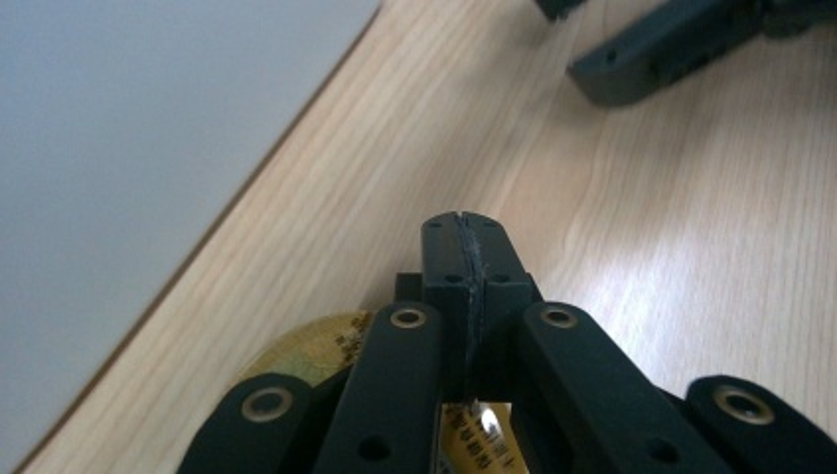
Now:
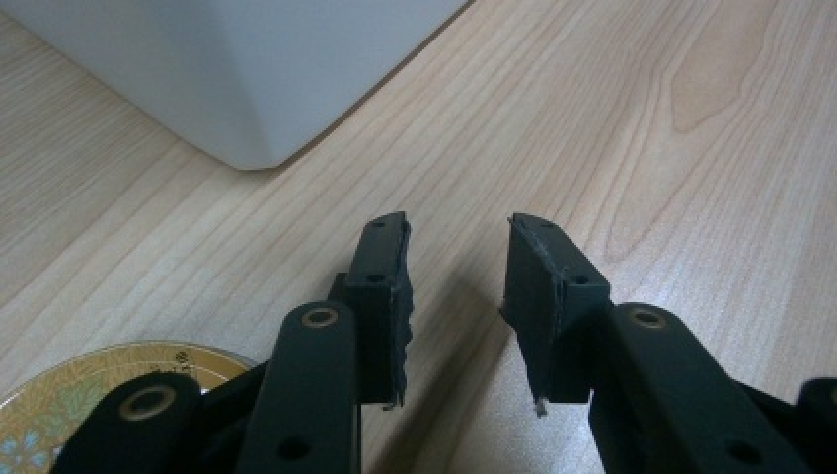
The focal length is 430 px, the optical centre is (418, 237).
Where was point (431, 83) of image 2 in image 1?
[199, 312]
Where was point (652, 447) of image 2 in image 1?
on the gripper
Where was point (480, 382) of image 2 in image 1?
out of view
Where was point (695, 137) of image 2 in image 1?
hidden
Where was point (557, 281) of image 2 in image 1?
on the gripper
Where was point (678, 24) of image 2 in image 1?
[496, 160]
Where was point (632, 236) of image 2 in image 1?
out of view
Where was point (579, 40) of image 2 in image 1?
[379, 209]
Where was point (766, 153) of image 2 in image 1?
hidden
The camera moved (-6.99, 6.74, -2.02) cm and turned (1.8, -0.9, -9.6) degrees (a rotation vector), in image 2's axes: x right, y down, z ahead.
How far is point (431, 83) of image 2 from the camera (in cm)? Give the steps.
In image 1: (199, 312)
Lens distortion: small
With the camera's turn undone = (199, 312) rotated by (-1.8, 0.9, 9.6) degrees = (196, 288)
Parallax in x = 196 − 431 = -235 px
Pixels from centre = 196 − 418 = -222 px
Depth = (focal length × move right − pixels from centre × move ahead) ÷ parallax = (430 × (-6.99) − (-222) × (-2.02)) ÷ (-235) = (-3005.7 − 448.44) ÷ (-235) = -3454.14 ÷ (-235) = 14.7 cm
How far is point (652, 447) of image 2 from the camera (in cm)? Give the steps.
In image 1: it moves with the camera, so can't triangulate
Depth by eye ≈ 5.3 cm
